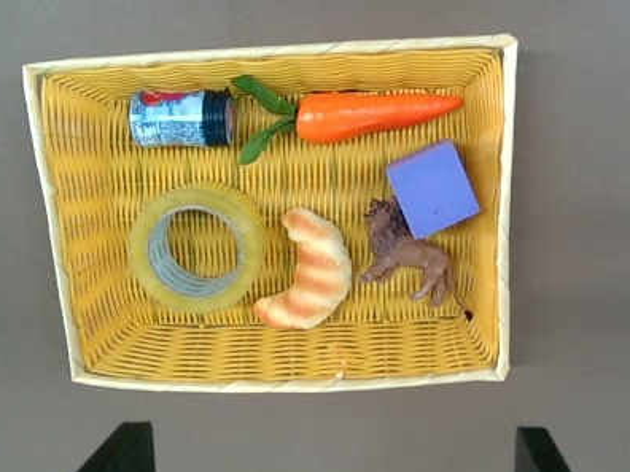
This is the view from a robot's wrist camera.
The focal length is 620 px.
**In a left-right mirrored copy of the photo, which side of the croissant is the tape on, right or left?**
right

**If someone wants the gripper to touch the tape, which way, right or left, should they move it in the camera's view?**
left

